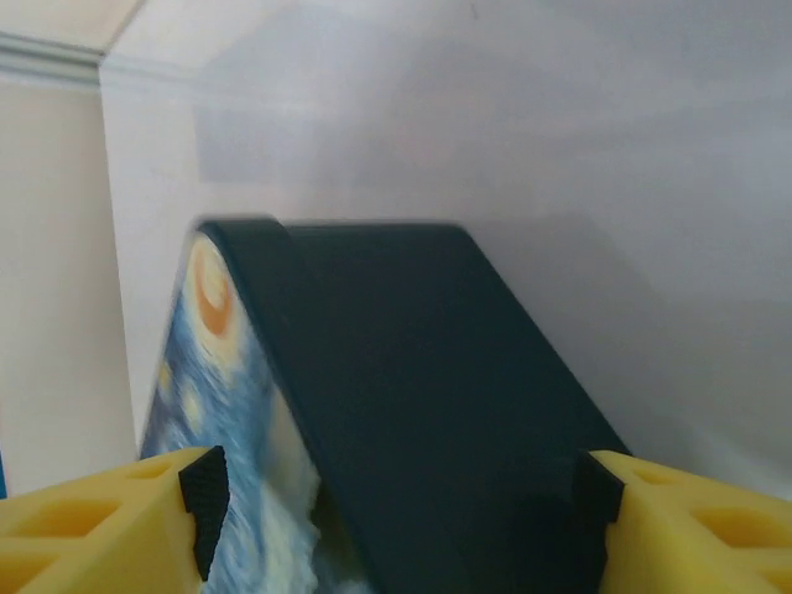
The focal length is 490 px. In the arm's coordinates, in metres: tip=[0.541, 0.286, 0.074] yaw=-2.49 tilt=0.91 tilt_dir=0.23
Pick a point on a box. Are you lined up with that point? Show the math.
Box: pixel (421, 396)
Spot straight below the gripper: (400, 470)
Gap right in the image ≈ -0.001 m
Gap up in the image ≈ 0.013 m
Image right, in the arm's axes = (cos(yaw), sin(yaw)) = (cos(-2.49), sin(-2.49)) = (-0.795, -0.606)
Image up, in the arm's axes = (-sin(yaw), cos(yaw)) = (0.606, -0.795)
Move = gap right · image right + gap up · image up = -0.001 · (-0.795, -0.606) + 0.013 · (0.606, -0.795) = (0.009, -0.010) m
Goal = tip + move = (0.541, 0.286) + (0.009, -0.010) = (0.550, 0.276) m
Distance to move = √(0.009² + (-0.010)²) = 0.013 m
Lined up (within 0.02 m)? 0.013 < 0.02, so yes
